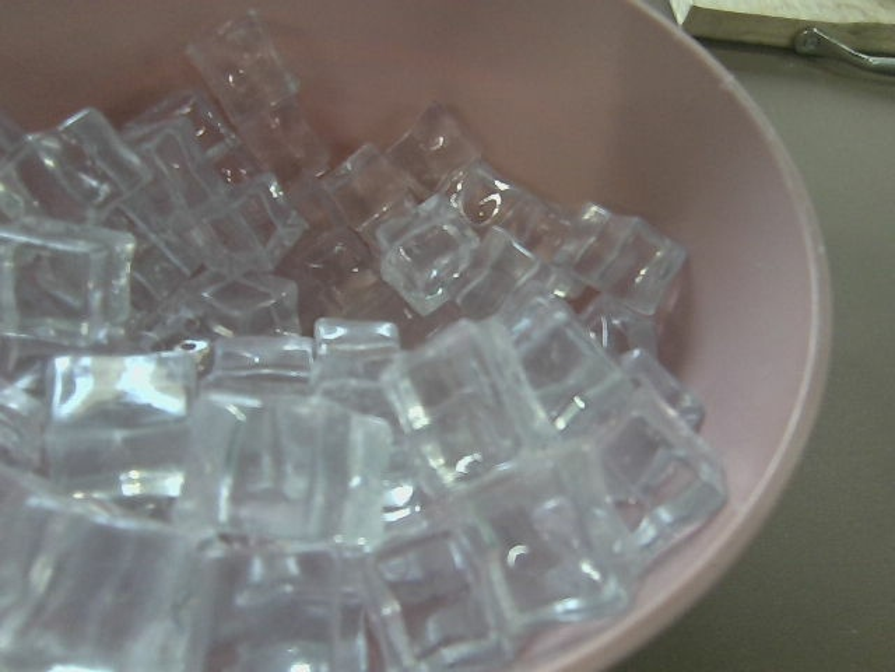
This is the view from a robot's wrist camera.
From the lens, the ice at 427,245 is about 21.1 cm away.
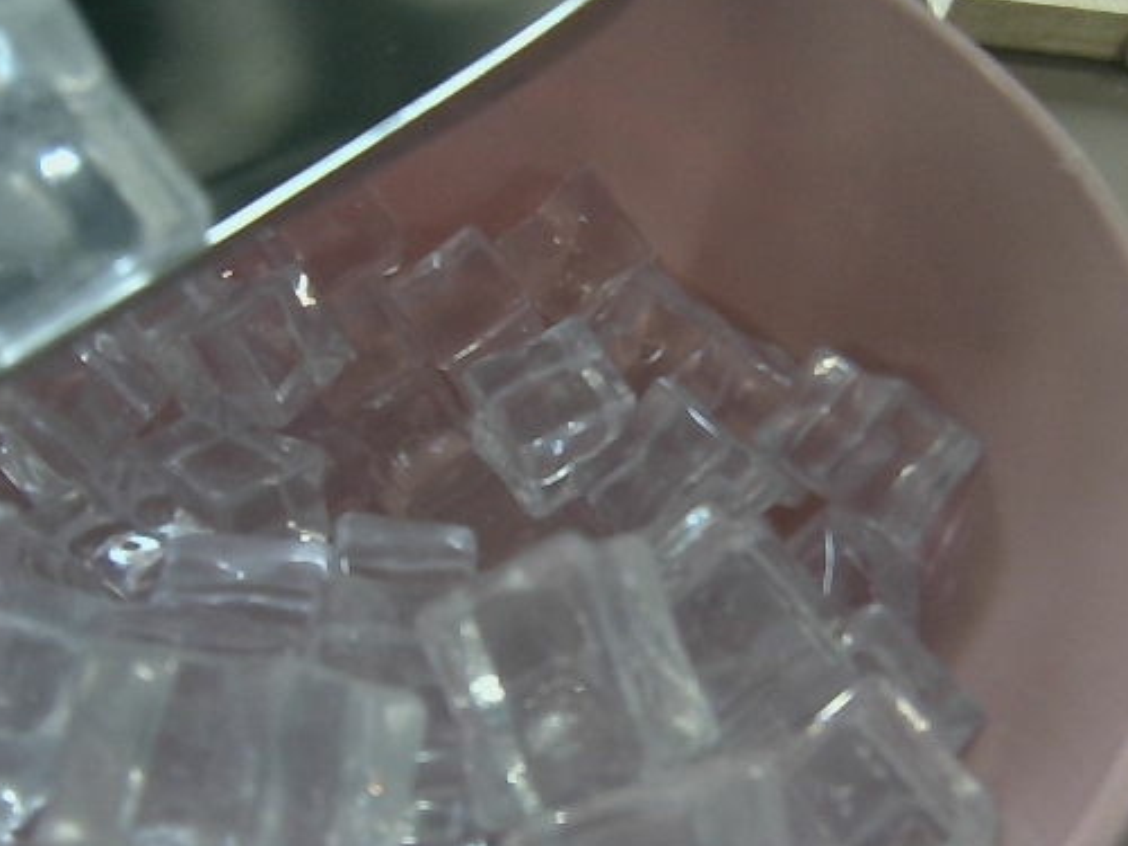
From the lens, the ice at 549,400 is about 20.1 cm away.
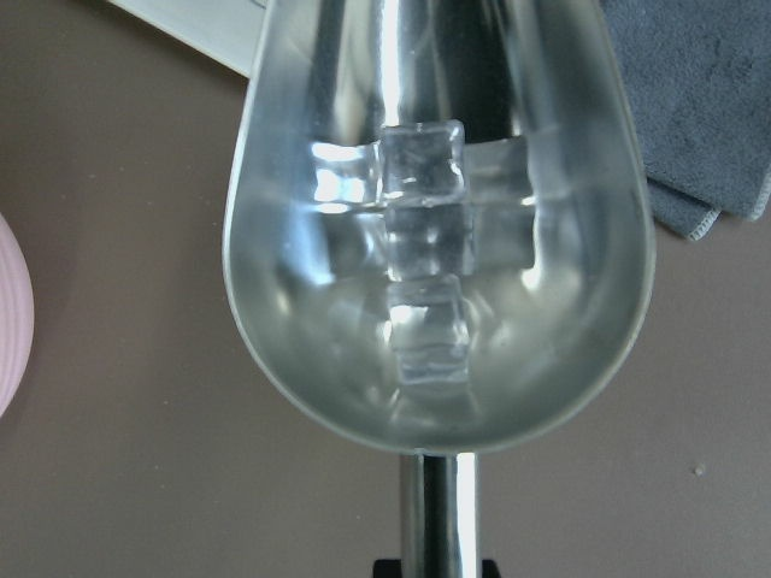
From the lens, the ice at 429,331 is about 13.2 cm away.
